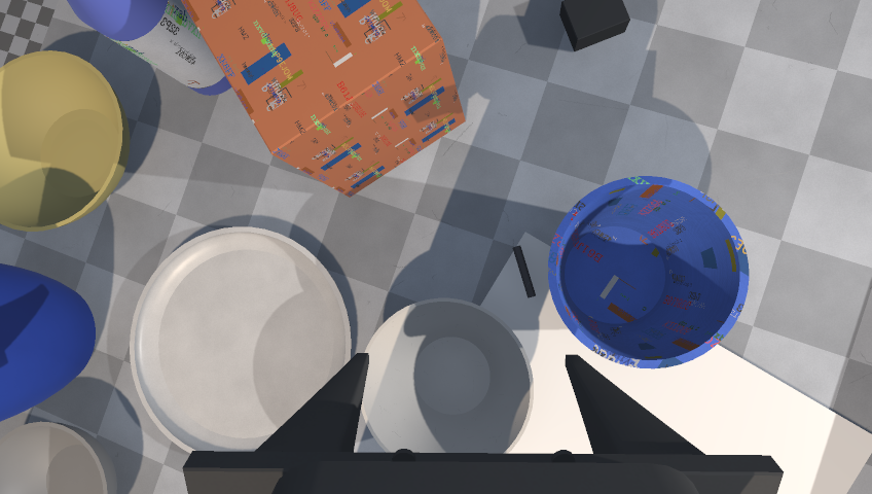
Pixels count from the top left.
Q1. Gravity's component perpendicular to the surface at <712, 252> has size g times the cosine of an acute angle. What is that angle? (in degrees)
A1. Roughly 82°.

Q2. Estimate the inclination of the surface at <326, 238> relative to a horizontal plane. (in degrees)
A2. Roughly 0°.

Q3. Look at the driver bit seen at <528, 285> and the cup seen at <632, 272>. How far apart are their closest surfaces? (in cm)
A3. Roughly 1.6 centimeters.

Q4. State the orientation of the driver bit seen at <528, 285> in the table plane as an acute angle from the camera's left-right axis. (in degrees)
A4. Roughly 74°.

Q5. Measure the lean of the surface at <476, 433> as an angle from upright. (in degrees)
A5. Roughly 32°.

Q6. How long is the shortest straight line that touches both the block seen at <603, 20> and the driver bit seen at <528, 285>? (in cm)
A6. Roughly 13.8 centimeters.

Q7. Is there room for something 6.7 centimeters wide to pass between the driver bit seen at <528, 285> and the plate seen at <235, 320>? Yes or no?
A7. Yes.

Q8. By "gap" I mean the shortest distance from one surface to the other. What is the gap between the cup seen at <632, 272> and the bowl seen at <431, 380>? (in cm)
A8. Roughly 3.0 centimeters.

